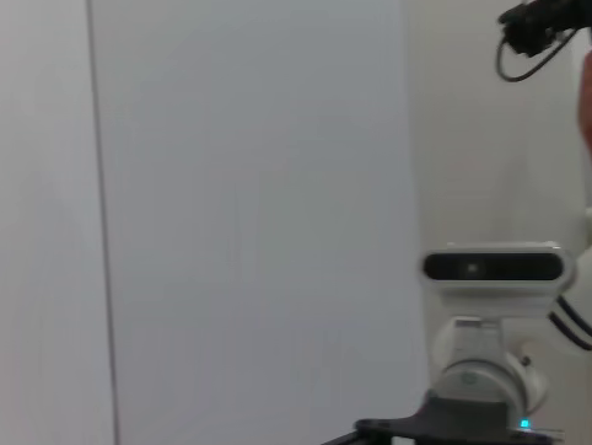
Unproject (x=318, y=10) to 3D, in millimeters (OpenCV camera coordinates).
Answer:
(28, -261, 928)

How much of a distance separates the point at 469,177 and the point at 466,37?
1.133ft

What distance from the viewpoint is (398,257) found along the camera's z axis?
0.90 meters

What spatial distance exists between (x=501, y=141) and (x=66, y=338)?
1.30m

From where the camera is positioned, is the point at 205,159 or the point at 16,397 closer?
the point at 16,397

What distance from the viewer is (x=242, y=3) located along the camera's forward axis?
0.94 metres

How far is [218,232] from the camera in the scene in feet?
3.03

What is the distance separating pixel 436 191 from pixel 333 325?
1016mm

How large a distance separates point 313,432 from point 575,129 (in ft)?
4.03

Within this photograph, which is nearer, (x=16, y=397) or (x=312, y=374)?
(x=16, y=397)

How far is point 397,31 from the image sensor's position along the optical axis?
3.030 ft

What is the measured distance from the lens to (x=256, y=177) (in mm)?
923

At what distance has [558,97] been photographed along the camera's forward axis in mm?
1836

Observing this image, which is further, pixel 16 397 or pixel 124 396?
pixel 124 396

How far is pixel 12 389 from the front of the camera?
72.3 cm

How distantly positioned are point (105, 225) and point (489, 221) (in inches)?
44.81

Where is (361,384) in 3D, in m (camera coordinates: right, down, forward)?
(0.078, 0.193, 0.893)

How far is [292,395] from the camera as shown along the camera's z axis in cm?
90.1

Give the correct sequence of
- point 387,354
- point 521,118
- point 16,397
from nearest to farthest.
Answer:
point 16,397 → point 387,354 → point 521,118

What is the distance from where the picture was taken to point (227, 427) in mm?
908

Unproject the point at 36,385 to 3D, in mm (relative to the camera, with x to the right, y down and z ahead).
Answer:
(-266, 167, 764)

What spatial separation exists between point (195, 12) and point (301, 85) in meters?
0.16

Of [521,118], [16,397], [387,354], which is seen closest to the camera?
[16,397]
